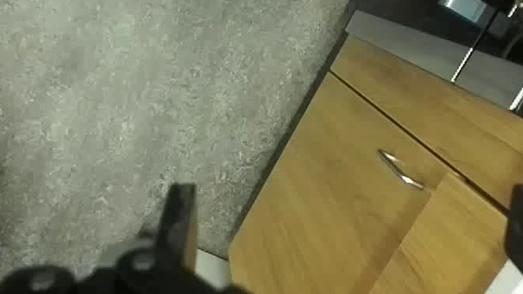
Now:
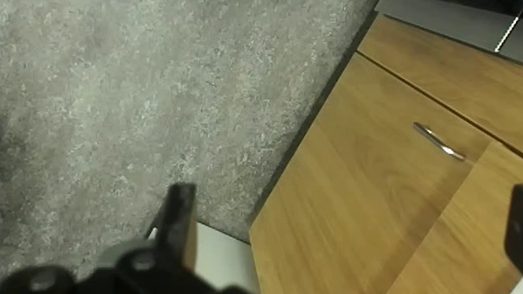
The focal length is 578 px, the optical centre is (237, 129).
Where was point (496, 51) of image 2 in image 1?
[453, 81]
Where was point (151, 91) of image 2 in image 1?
[128, 112]
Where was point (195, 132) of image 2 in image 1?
[173, 152]
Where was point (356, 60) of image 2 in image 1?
[329, 79]
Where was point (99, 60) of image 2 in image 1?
[75, 83]
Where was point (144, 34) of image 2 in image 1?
[120, 56]
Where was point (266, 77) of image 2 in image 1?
[242, 96]
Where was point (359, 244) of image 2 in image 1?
[328, 269]
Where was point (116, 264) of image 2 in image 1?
on the gripper
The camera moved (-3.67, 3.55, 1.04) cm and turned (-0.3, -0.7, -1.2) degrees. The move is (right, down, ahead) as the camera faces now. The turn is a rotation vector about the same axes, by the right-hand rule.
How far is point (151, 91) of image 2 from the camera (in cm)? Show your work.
Match in image 1: (128, 112)
Lens distortion: small
Without the rotation = (128, 112) rotated by (0.3, 0.7, 1.2) degrees = (136, 107)
Disparity in y = 107 - 91 = 16 px
Pixels from centre = 107 - 129 = -22 px
Depth = (focal length · move down - pixels from centre · move ahead) / disparity = (578 · 3.55 - (-22) · 1.04) / 16 = (2051.9 - (-22.88)) / 16 = 2074.78 / 16 = 129.7 cm
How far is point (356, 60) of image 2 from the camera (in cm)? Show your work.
Match in image 1: (329, 79)
Lens distortion: small
Without the rotation = (329, 79) rotated by (0.3, 0.7, 1.2) degrees = (337, 78)
Disparity in x = 337 - 356 = -19 px
Pixels from centre = 337 - 237 = 100 px
Depth = (focal length · move right - pixels from centre · move ahead) / disparity = (578 · (-3.67) - 100 · 1.04) / (-19) = (-2121.26 - 104) / (-19) = -2225.26 / (-19) = 117.1 cm
